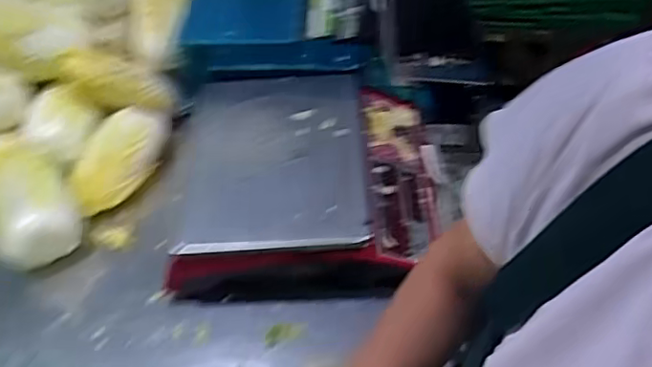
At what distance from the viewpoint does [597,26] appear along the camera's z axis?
132.6cm

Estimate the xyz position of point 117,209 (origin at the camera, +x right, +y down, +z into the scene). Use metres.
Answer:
(-0.288, 0.036, 0.843)

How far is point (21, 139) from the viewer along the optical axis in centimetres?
87.0

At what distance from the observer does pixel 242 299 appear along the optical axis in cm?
74.8

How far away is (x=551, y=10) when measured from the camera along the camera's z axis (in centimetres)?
131.3

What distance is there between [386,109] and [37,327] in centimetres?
52.9

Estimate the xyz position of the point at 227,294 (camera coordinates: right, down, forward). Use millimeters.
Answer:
(-121, 136, 748)

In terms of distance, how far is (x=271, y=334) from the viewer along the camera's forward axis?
0.71 m

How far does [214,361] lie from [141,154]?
327 mm

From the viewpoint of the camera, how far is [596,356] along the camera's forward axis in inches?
10.23

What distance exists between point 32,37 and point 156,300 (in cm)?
41.6

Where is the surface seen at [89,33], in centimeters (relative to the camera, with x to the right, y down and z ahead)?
(-35.0, -22.1, 90.5)

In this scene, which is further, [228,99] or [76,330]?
[228,99]

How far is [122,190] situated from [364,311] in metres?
0.38

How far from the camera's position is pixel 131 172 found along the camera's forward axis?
859 millimetres

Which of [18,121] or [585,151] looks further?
[18,121]

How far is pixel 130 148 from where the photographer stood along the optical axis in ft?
2.83

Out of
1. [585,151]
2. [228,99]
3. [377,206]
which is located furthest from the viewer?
[228,99]

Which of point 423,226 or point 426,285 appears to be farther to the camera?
point 423,226

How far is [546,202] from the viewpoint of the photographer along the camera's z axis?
0.31 meters

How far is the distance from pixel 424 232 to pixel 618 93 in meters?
0.48

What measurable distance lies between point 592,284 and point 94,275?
0.66 m

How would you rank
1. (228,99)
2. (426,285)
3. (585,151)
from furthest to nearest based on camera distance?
1. (228,99)
2. (426,285)
3. (585,151)
